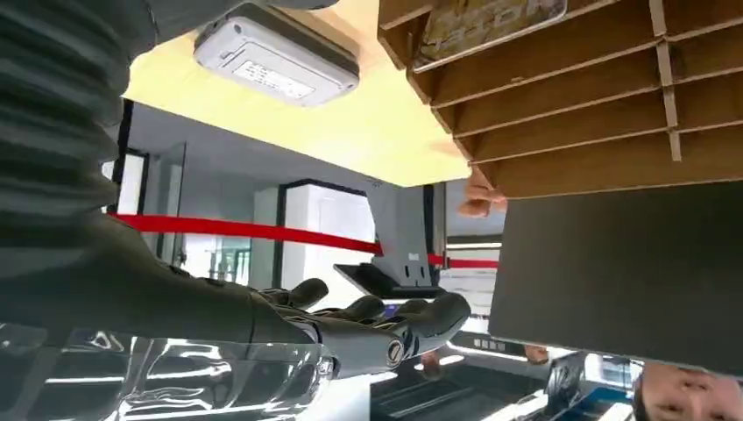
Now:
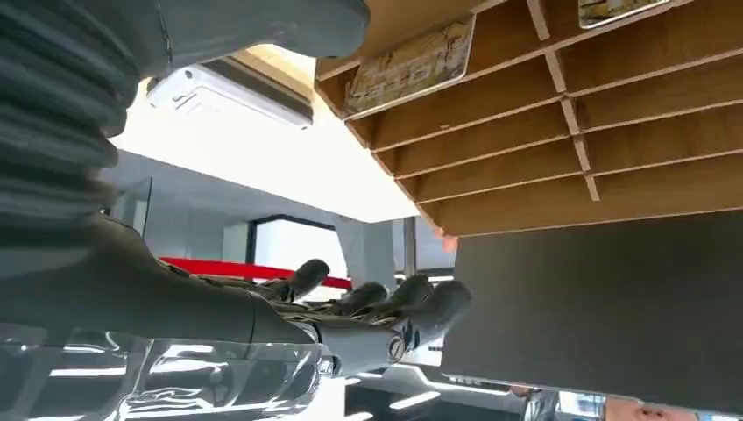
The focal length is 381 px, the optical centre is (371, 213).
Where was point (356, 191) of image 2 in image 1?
[394, 154]
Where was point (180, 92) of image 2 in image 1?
[228, 48]
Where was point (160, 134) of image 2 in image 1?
[204, 94]
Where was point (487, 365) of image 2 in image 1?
[538, 329]
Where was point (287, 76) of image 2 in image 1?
[333, 29]
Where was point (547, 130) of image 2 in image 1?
[634, 81]
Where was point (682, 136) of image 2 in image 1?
out of view
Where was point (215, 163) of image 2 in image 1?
[256, 124]
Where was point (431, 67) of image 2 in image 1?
[521, 7]
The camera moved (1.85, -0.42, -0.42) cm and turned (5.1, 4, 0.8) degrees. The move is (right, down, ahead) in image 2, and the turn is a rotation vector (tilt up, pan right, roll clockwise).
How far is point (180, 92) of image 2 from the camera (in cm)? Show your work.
Same point in image 1: (228, 48)
Lens distortion: small
With the camera's turn undone = (228, 48) rotated by (-5.1, -4, -0.8) degrees = (200, 85)
Disparity in x = 200 − 180 = 20 px
Pixels from centre = 200 − 371 = -171 px
Depth = (focal length × move right − pixels from centre × move ahead) ÷ disparity = (381 × 1.85 − (-171) × (-0.42)) ÷ 20 = (704.85 − 71.82) ÷ 20 = 633.03 ÷ 20 = 31.7 cm
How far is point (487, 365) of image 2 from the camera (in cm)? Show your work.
Same point in image 1: (538, 329)
Lens distortion: small
With the camera's turn undone = (538, 329) rotated by (-5.1, -4, -0.8) degrees = (514, 361)
Disparity in x = 514 − 487 = 27 px
Pixels from centre = 514 − 371 = 143 px
Depth = (focal length × move right − pixels from centre × move ahead) ÷ disparity = (381 × 1.85 − 143 × (-0.42)) ÷ 27 = (704.85 − (-60.06)) ÷ 27 = 764.91 ÷ 27 = 28.3 cm
